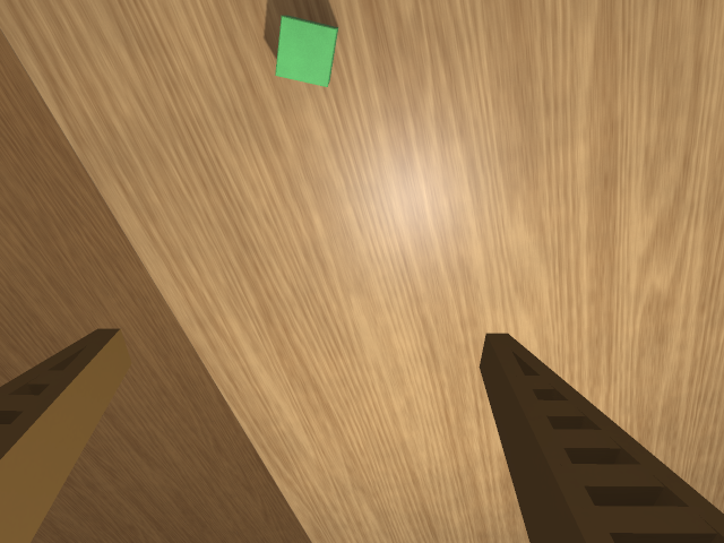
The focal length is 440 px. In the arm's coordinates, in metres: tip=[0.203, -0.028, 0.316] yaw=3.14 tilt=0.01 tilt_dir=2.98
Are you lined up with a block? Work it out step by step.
Block: pixel (306, 50)
Going straight down, the gripper lands at: (343, 94)
Error right in the image ≈ -0.025 m
Error up in the image ≈ 0.035 m
Image right, in the arm's axes = (cos(yaw), sin(yaw)) = (cos(3.14), sin(3.14)) = (-1.000, 0.002)
Image up, in the arm's axes = (-sin(yaw), cos(yaw)) = (-0.002, -1.000)
Move = error right × image right + error up × image up = -0.025 × (-1.000, 0.002) + 0.035 × (-0.002, -1.000) = (0.025, -0.035) m
New position = tip + move = (0.203, -0.028) + (0.025, -0.035) = (0.228, -0.063) m
Length of the move = √(0.025² + (-0.035)²) = 0.043 m
Lined up (within 0.02 m)? 0.043 ≥ 0.02, so no
